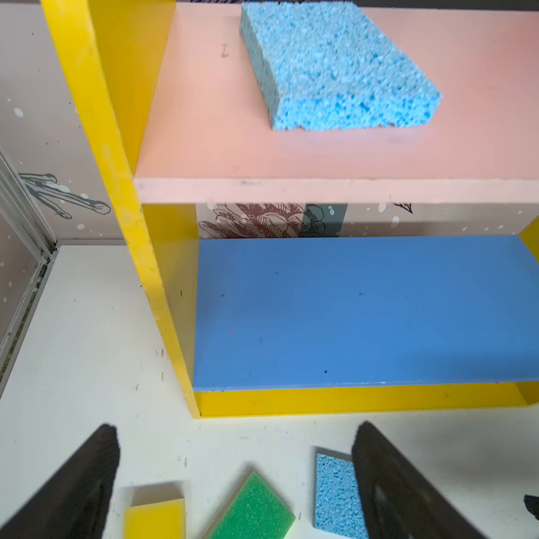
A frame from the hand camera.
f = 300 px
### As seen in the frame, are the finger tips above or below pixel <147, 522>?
Above

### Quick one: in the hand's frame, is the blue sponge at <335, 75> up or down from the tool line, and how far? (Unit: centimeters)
9.7 cm up

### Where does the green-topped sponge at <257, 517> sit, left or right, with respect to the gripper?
Right

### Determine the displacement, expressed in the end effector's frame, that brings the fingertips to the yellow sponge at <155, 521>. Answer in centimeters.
8.8 cm to the left, 32.4 cm down and 13.0 cm forward

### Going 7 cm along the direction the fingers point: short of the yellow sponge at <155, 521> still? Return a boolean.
True

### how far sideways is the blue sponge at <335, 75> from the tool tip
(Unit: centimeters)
4.9 cm to the right

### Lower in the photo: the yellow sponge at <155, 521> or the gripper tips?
The yellow sponge at <155, 521>

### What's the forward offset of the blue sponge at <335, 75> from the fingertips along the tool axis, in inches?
Approximately 3.9 in

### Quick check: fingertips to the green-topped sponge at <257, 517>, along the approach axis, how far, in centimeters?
Approximately 13.7 cm

